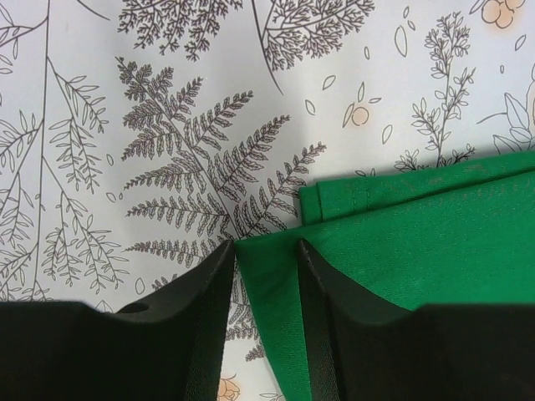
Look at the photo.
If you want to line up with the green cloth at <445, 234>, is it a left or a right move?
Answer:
It's right for the green cloth at <445, 234>.
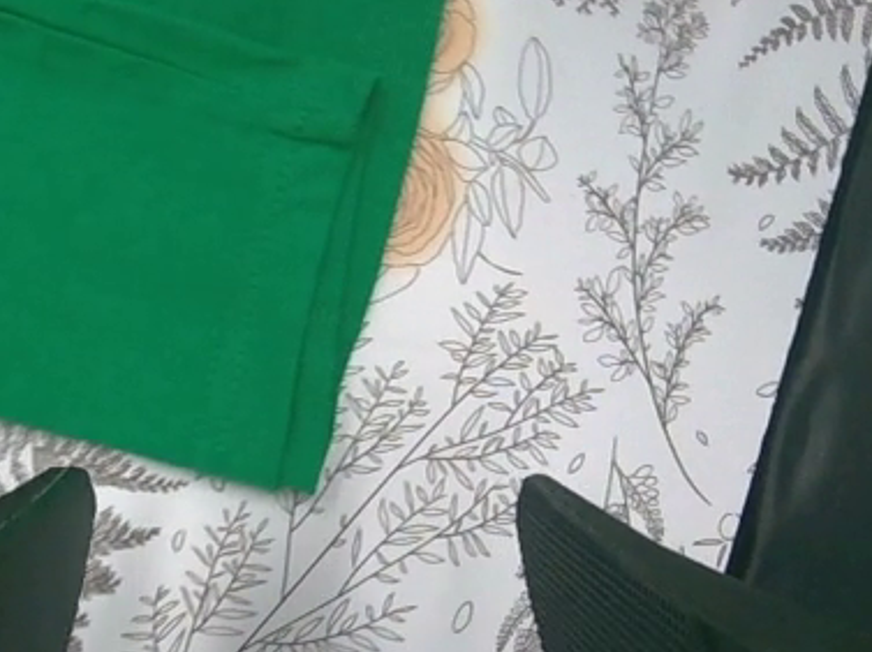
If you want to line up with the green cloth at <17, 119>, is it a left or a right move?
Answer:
It's left for the green cloth at <17, 119>.
